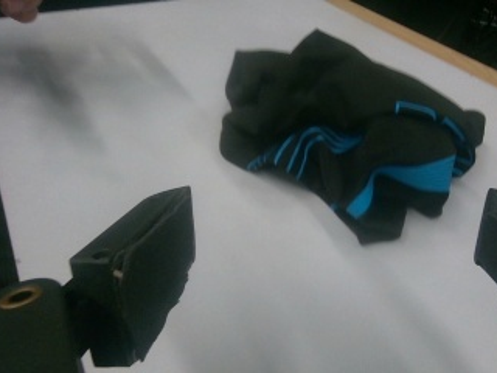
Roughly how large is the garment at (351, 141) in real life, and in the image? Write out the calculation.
Real size ~ 19.7 cm
Opposite edges: (229, 76), (447, 192)
Size in the image = sqrt((447 - 229)**2 + (192 - 76)**2) = 247 px
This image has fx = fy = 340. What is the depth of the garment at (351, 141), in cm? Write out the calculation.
Distance = focal length * real size / size in the image = 340 * 19.7 / 247 = 27.1 cm
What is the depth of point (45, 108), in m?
0.312
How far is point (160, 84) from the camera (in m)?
0.357
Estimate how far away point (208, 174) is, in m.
0.269
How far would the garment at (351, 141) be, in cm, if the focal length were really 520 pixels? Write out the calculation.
Distance = focal length * real size / size in the image = 520 * 19.7 / 247 = 41.5 cm
